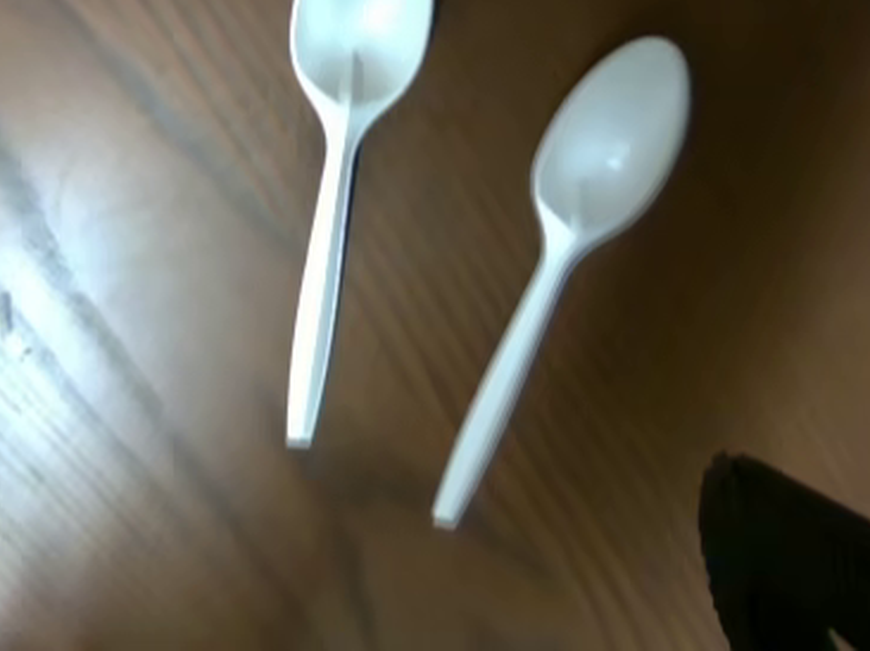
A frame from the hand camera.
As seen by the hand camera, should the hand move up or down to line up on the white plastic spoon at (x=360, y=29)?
Move up in the image.
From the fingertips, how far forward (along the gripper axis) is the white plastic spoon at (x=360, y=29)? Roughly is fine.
It's 6 in.
